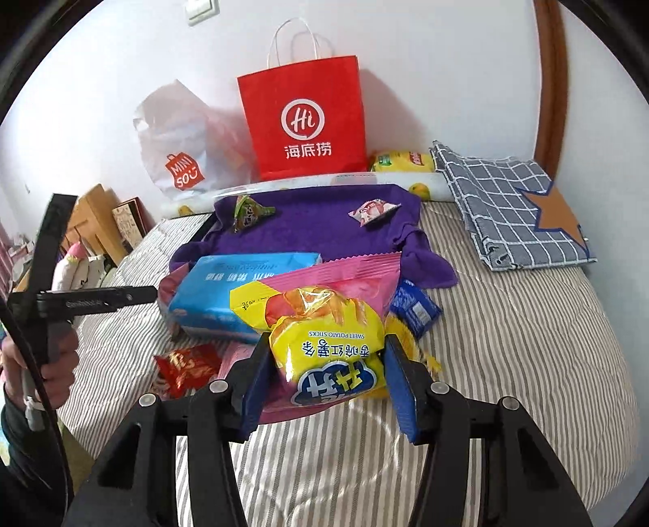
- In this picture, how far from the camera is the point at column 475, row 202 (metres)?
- approximately 0.313 metres
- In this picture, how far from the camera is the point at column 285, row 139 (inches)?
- approximately 17.1 inches
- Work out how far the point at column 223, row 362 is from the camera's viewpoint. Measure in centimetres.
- approximately 21.1 centimetres
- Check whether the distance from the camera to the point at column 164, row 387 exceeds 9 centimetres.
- yes
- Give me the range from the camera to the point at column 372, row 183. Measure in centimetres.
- approximately 41.4 centimetres
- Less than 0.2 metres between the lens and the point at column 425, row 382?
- yes
